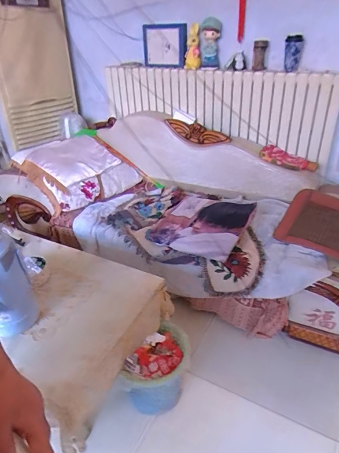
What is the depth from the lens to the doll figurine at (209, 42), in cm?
161.7
